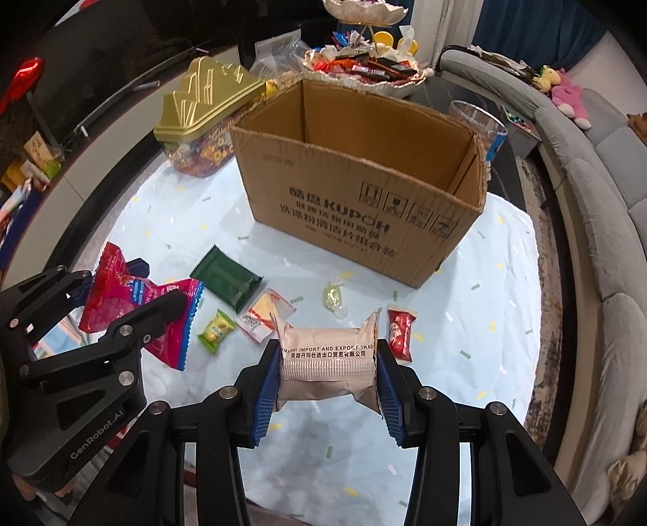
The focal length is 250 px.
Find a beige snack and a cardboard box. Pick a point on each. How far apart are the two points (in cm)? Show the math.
Beige snack: pixel (324, 364), depth ≈ 10.0 cm
Cardboard box: pixel (380, 181), depth ≈ 17.5 cm
Difference in the image plane ≈ 11.6 cm
Depth difference = 17.5 - 10.0 = 7.5 cm
Straight-line distance = √(difference in the image plane² + depth difference²) = √(11.6² + 7.5²) = 13.8 cm
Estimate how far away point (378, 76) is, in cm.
35.6
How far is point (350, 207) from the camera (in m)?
0.22
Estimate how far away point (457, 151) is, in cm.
24.4
